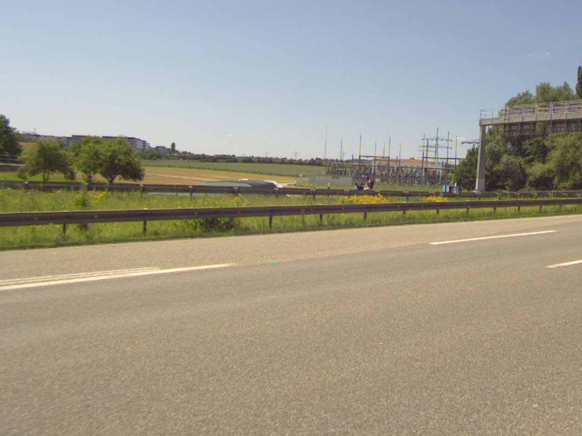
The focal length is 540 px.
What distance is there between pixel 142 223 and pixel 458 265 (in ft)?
36.2

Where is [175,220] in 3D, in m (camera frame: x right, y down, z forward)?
(-3.14, 0.03, 15.32)

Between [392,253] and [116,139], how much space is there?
75.8m

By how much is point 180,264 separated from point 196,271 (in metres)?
1.05

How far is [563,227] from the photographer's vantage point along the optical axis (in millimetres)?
18105

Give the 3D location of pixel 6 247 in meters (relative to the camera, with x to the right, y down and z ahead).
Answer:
(-6.21, 0.60, 12.66)

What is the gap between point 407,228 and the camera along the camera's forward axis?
17793 millimetres

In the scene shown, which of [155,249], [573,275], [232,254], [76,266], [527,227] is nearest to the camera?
[573,275]

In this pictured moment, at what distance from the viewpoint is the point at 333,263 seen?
10306 millimetres

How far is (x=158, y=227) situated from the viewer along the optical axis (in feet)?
57.2

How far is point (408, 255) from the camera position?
37.6ft

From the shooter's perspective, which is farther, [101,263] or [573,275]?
[101,263]

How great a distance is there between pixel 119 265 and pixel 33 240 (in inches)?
169

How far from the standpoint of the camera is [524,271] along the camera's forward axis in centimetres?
905

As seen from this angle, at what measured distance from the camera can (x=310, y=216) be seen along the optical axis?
71.2 ft

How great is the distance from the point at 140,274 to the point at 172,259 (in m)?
1.71

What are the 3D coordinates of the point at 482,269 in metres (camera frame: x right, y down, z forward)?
(3.37, 0.87, 9.29)

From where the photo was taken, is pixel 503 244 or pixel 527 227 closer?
pixel 503 244

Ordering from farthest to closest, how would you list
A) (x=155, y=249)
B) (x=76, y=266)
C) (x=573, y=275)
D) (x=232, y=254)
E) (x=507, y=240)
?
(x=507, y=240) → (x=155, y=249) → (x=232, y=254) → (x=76, y=266) → (x=573, y=275)

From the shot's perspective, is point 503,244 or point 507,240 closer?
point 503,244

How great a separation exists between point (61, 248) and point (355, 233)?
7838mm

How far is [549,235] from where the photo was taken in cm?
1542

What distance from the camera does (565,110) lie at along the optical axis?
46.9 m
